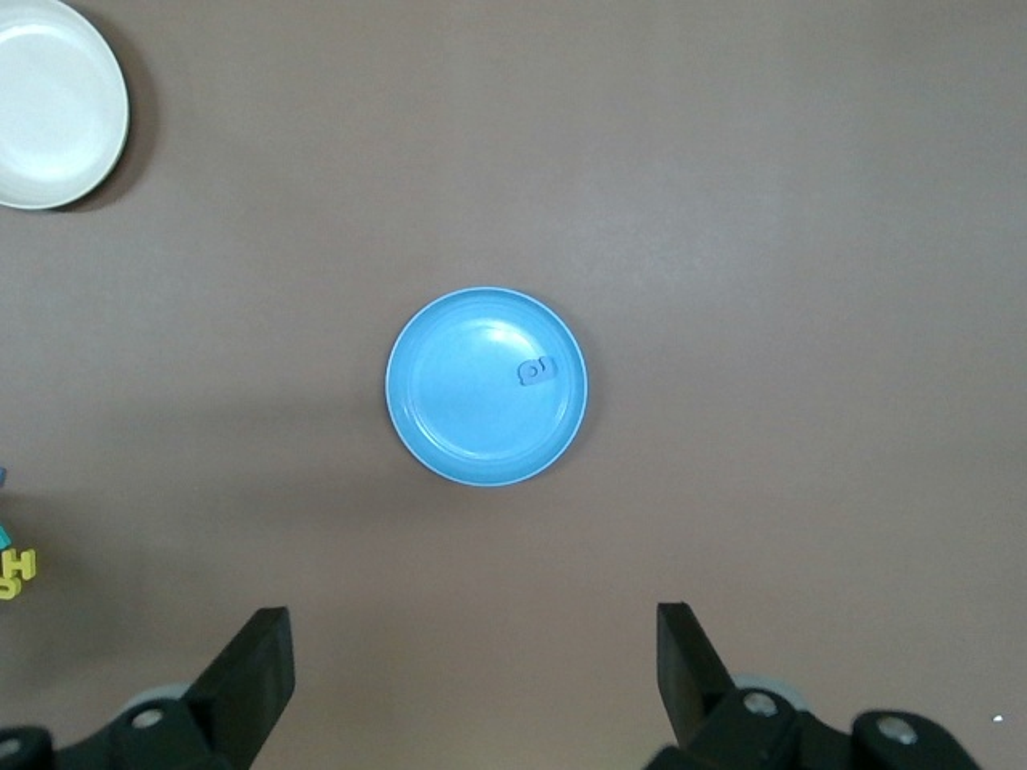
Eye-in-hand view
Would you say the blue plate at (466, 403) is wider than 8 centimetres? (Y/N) Y
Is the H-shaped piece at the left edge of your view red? No, it's yellow.
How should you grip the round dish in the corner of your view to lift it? Pinch its rim gently and keep it level.
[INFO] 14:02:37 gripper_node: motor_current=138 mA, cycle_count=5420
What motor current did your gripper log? 138 mA
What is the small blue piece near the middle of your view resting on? A blue plate.
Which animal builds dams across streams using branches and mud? The beaver.
